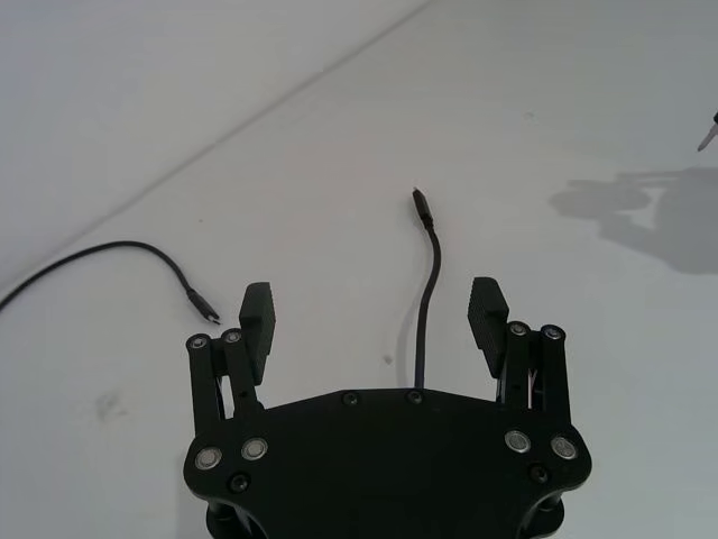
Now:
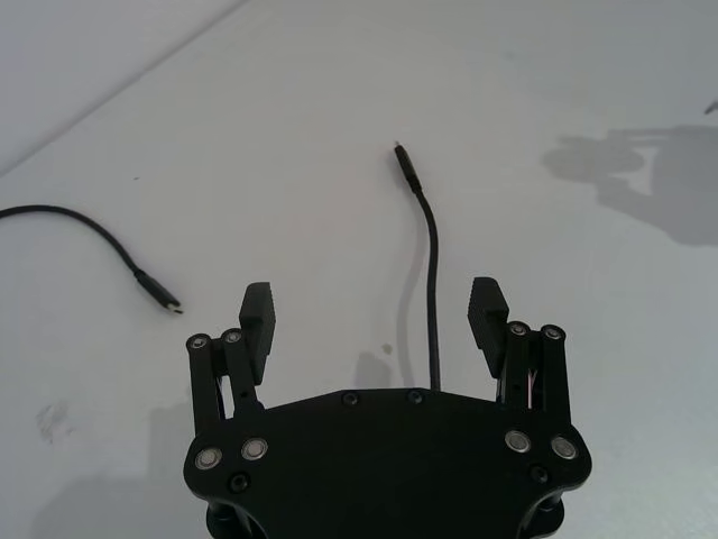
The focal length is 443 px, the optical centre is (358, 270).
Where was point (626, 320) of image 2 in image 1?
[621, 340]
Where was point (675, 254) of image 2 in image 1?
[677, 281]
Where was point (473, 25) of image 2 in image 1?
[496, 93]
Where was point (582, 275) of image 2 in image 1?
[580, 300]
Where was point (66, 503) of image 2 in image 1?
[110, 469]
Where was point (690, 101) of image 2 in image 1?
[701, 147]
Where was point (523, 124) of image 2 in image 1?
[533, 172]
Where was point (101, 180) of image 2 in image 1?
[171, 223]
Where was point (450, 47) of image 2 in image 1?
[473, 113]
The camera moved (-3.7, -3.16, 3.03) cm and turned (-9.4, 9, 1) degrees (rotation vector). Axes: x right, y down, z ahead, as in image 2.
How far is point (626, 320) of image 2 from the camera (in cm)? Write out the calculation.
Same point in image 1: (621, 340)
Lens distortion: small
Corrected for the turn = (621, 340) rotated by (9.4, -9, -1) degrees = (532, 261)
Disparity in x = 532 - 626 = -94 px
Pixels from centre = 532 - 358 = 174 px
Depth = (focal length * move right - pixels from centre * move ahead) / disparity = (443 * (-3.7) - 174 * 3.03) / (-94) = (-1639.1 - 527.22) / (-94) = -2166.32 / (-94) = 23.0 cm
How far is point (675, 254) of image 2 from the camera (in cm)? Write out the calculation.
Same point in image 1: (677, 281)
Lens distortion: small
Corrected for the turn = (677, 281) rotated by (9.4, -9, -1) degrees = (583, 206)
Disparity in x = 583 - 675 = -92 px
Pixels from centre = 583 - 358 = 225 px
Depth = (focal length * move right - pixels from centre * move ahead) / disparity = (443 * (-3.7) - 225 * 3.03) / (-92) = (-1639.1 - 681.75) / (-92) = -2320.85 / (-92) = 25.2 cm
